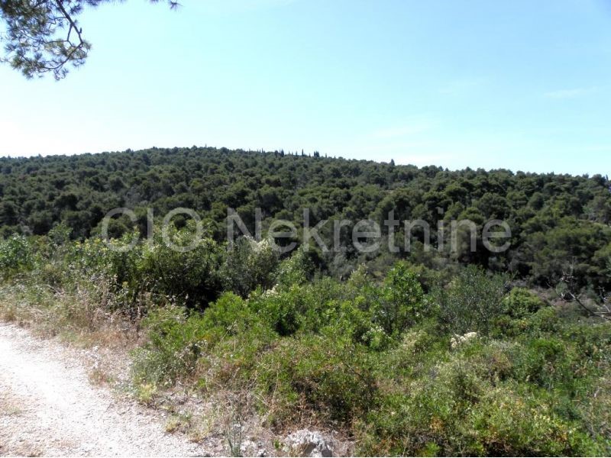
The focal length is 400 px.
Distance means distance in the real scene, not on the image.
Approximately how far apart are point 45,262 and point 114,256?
4.69 feet

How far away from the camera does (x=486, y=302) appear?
24.9 feet

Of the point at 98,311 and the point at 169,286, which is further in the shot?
the point at 169,286

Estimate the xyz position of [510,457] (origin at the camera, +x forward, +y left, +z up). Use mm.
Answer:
(2682, -1389, -1549)

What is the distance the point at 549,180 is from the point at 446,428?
44.2 m

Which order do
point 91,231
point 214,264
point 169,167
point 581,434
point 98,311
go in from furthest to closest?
point 169,167 > point 91,231 > point 214,264 > point 98,311 > point 581,434

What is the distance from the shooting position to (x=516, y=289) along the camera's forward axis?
11711 millimetres

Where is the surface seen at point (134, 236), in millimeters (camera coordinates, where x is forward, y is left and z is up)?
(7328, 3159, -134)

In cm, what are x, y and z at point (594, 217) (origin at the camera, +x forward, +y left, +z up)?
(2856, -2085, 80)

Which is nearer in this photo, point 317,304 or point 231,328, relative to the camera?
point 231,328

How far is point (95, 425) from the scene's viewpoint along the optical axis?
292 cm

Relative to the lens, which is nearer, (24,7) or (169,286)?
(24,7)

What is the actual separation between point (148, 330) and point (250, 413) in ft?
7.30

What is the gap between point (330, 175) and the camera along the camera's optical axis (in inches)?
1783

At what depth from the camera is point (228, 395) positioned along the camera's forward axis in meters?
3.29

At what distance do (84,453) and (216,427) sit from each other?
0.87 meters

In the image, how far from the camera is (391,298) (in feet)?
23.5

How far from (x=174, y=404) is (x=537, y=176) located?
47.5 meters

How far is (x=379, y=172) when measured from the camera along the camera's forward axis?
4722cm

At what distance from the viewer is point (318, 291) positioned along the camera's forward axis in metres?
8.14

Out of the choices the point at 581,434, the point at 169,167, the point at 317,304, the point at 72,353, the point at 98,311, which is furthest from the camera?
the point at 169,167

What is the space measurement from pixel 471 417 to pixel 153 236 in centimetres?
615

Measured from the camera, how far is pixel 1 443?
260 cm
